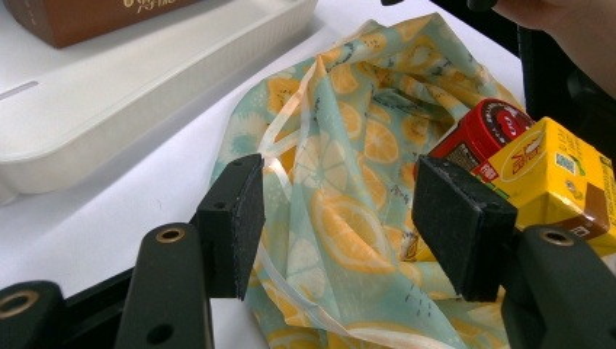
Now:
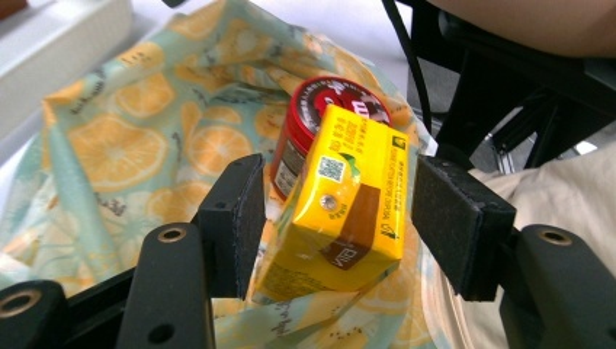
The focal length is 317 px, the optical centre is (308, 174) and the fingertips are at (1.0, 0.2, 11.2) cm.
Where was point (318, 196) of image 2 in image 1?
[561, 178]
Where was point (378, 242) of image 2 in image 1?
[611, 229]
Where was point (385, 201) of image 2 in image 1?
[608, 201]
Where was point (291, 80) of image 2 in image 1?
[449, 98]
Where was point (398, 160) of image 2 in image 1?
[609, 175]
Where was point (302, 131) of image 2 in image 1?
[488, 138]
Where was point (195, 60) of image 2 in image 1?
[380, 60]
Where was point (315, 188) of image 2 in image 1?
[558, 172]
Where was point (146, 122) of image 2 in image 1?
[342, 97]
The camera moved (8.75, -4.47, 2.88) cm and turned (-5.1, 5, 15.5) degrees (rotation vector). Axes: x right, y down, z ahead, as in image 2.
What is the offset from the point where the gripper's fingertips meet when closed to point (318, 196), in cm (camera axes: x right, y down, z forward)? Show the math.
In image 1: (561, 178)
Lens distortion: small
Corrected for the turn = (561, 178) rotated by (5.1, -5, -15.5) degrees = (510, 90)
Shift in x = 510 - 318 = 192 px
Pixels from centre = 510 - 308 = 202 px
Depth = (focal length * move right - pixels from centre * move ahead) / shift = (317 * 8.75 - 202 * 2.88) / 192 = (2773.75 - 581.76) / 192 = 2191.99 / 192 = 11.4 cm
Right of the camera = (x - centre x) * depth / focal length = (318 - 308) * 11.4 / 317 = 0.4 cm
Down from the camera = (y - centre y) * depth / focal length = (196 - 174) * 11.4 / 317 = 0.8 cm
Offset = (right, down, depth) - fingertips = (0.4, 0.8, 11.4) - (1.0, 0.2, 11.2) = (-0.6, 0.6, 0.2) cm
Would closing now pinch that exact spot? yes
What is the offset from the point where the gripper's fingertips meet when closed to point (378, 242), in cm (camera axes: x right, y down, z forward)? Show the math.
In image 1: (611, 229)
Lens distortion: small
Corrected for the turn = (611, 229) rotated by (5.1, -5, -15.5) degrees = (562, 125)
Shift in x = 562 - 378 = 184 px
Pixels from centre = 562 - 308 = 254 px
Depth = (focal length * move right - pixels from centre * move ahead) / shift = (317 * 8.75 - 254 * 2.88) / 184 = (2773.75 - 731.52) / 184 = 2042.23 / 184 = 11.1 cm
Right of the camera = (x - centre x) * depth / focal length = (378 - 308) * 11.1 / 317 = 2.5 cm
Down from the camera = (y - centre y) * depth / focal length = (242 - 174) * 11.1 / 317 = 2.4 cm
Offset = (right, down, depth) - fingertips = (2.5, 2.4, 11.1) - (1.0, 0.2, 11.2) = (1.5, 2.2, -0.1) cm
Would closing now pinch that exact spot? no
